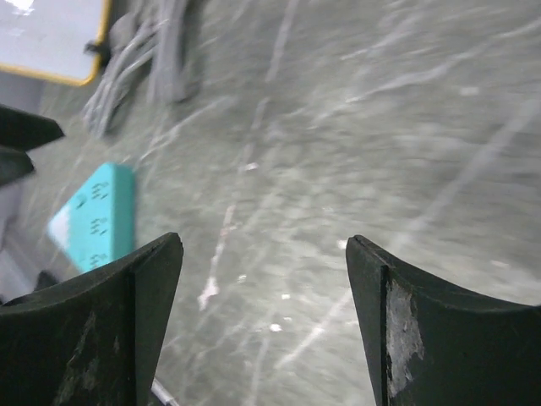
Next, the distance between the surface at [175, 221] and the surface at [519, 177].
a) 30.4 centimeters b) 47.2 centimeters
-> a
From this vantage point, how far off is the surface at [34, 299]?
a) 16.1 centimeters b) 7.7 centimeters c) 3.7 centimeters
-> b
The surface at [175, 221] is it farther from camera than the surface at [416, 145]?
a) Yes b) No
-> a
